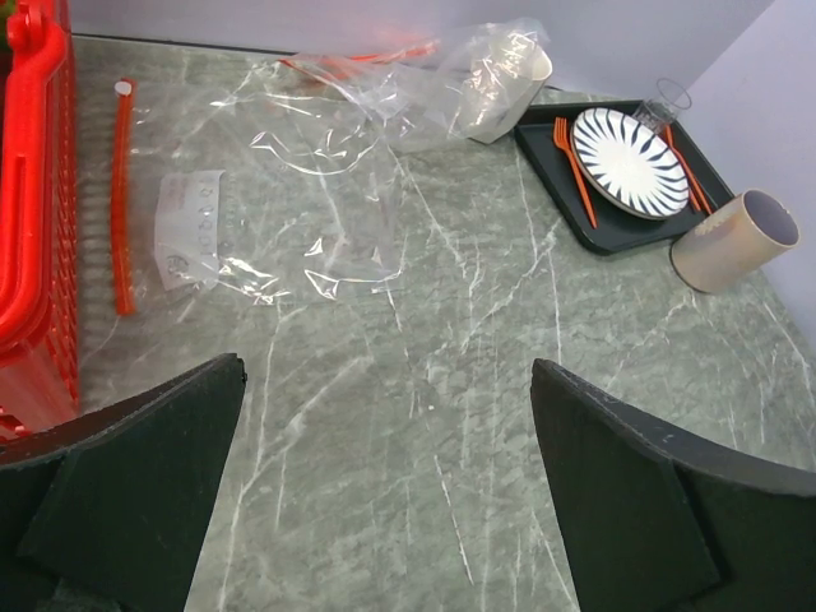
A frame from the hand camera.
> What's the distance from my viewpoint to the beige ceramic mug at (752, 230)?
56.8 centimeters.
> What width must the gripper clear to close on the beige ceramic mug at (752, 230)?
8.2 centimeters.
